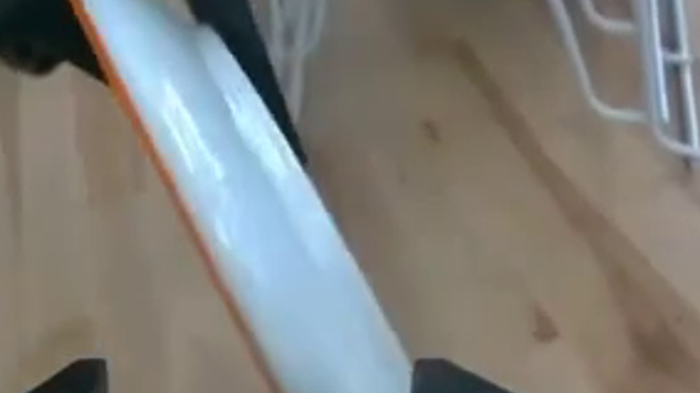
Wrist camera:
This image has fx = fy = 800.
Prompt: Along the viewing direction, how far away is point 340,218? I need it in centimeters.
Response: 45.1

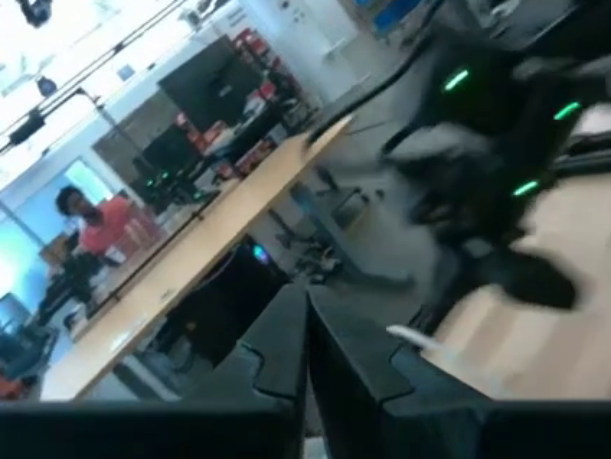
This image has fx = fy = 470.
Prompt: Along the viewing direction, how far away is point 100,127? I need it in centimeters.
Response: 375.5

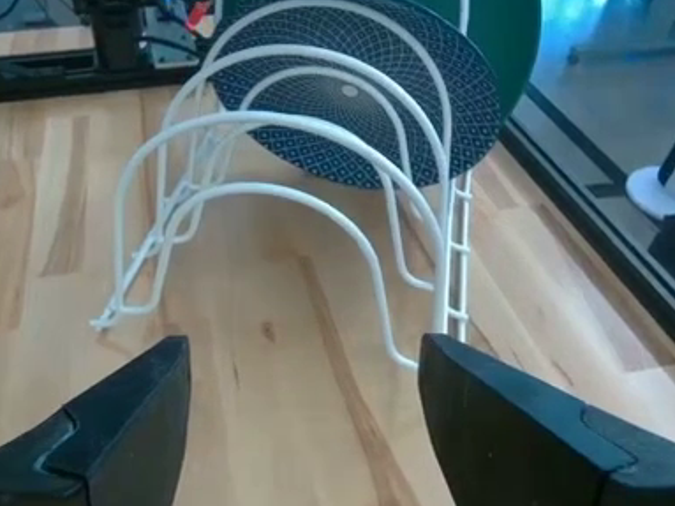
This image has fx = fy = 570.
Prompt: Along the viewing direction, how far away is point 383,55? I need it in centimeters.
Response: 38.2

